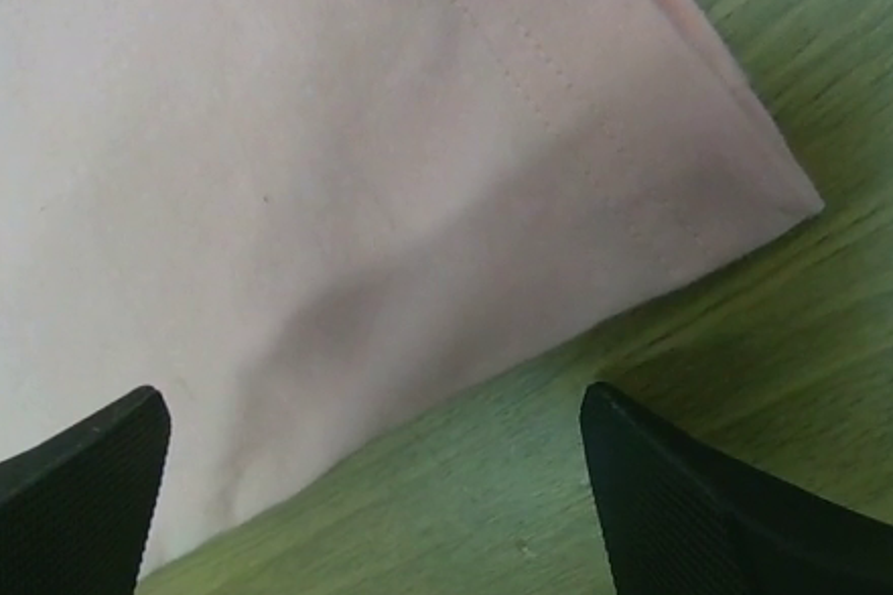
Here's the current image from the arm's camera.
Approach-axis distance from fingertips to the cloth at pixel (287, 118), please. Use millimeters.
Around 49 millimeters forward.
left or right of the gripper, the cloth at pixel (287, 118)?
Left, judging by the image.
